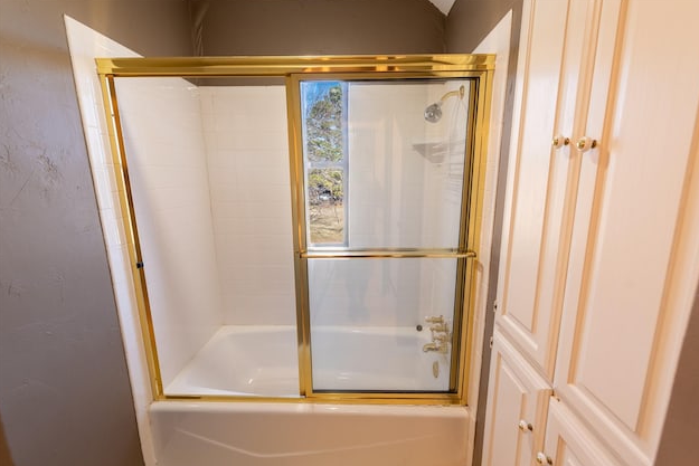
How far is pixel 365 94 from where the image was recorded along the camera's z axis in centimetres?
169

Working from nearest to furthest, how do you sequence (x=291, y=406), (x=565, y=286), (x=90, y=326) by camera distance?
(x=565, y=286) < (x=90, y=326) < (x=291, y=406)

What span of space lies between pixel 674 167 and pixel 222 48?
2.38m

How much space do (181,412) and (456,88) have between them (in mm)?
2046

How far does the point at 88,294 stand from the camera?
1142 millimetres

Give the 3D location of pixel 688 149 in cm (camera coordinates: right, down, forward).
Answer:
(48, -12, 42)

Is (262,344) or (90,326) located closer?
(90,326)

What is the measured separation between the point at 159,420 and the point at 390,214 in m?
1.71

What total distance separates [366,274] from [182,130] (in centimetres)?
151

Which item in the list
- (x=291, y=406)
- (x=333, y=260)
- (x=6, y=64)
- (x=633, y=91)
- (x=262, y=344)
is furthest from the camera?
(x=262, y=344)

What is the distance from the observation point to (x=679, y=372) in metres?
0.45

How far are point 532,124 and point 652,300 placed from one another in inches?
20.3

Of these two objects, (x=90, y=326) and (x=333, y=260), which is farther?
(x=333, y=260)

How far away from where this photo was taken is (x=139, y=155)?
149cm

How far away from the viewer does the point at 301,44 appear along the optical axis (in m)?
2.01

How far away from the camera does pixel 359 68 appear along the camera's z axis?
1.25 metres

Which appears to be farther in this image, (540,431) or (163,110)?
(163,110)

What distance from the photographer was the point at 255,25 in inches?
78.3

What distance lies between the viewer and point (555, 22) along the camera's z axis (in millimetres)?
703

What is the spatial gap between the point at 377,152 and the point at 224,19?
1337 millimetres

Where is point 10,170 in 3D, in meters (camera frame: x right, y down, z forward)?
(-0.98, -0.18, 0.88)

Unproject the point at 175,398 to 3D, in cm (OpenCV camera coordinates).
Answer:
(-88, 84, 154)

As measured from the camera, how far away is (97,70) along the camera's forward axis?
1212 mm
